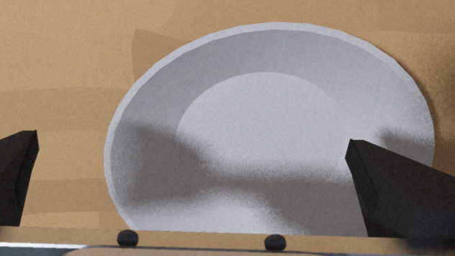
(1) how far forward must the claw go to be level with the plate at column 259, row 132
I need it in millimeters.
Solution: 60 millimeters
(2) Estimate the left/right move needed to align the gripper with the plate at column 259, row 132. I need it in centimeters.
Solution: 3.5 centimeters right
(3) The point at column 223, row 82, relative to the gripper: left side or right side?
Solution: Right
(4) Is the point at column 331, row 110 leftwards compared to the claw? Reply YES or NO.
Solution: NO
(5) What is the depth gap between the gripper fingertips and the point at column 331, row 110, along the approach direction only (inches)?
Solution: 2.3 inches
